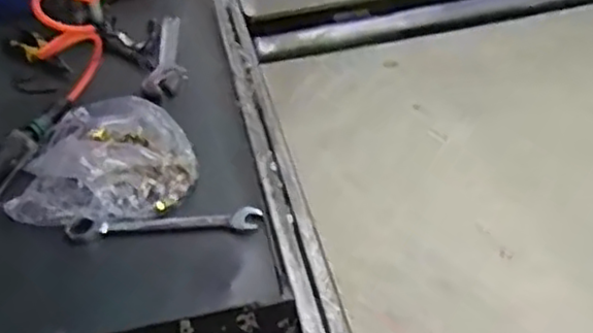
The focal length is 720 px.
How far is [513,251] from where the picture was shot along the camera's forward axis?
690mm

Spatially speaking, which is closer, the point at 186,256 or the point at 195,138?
the point at 186,256

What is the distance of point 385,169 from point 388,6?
0.482m

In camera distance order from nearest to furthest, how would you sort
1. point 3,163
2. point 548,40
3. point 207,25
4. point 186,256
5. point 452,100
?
point 186,256, point 3,163, point 452,100, point 548,40, point 207,25

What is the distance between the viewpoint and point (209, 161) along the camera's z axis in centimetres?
84.2

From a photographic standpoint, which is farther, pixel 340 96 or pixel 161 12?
pixel 161 12

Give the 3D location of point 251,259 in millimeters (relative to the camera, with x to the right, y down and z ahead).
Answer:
(-44, 91, 705)

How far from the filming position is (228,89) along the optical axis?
3.212 ft

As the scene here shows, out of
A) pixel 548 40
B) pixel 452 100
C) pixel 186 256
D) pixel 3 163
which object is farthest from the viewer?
pixel 548 40

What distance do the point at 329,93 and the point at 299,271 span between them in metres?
0.350

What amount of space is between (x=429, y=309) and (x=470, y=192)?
0.165m

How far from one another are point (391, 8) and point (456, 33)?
0.161 meters

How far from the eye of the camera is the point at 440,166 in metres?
0.797

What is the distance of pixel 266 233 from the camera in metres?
0.735

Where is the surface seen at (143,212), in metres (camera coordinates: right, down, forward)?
(-0.163, 0.050, 0.766)

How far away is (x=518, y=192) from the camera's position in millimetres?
759

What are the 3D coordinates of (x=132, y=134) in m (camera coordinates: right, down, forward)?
(-0.194, -0.038, 0.850)

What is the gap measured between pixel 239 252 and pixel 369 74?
0.395m

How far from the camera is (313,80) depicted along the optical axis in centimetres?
101.9

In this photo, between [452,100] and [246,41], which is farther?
[246,41]

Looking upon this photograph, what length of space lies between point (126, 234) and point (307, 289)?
208 millimetres

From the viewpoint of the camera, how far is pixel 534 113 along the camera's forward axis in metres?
0.878

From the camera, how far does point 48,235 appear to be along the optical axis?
760 millimetres
